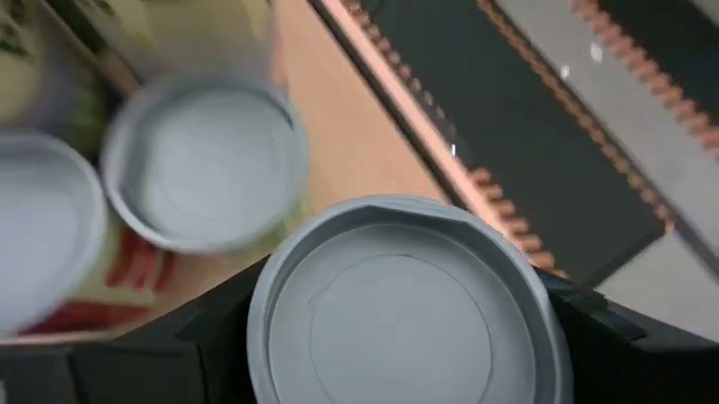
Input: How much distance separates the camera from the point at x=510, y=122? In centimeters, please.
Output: 121
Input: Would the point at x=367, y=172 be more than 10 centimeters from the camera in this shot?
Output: Yes
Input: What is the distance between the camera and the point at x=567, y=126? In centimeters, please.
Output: 122
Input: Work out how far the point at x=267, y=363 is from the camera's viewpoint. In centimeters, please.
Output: 7
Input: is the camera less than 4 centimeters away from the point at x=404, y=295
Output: No
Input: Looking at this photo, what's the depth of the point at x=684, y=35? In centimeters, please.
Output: 137
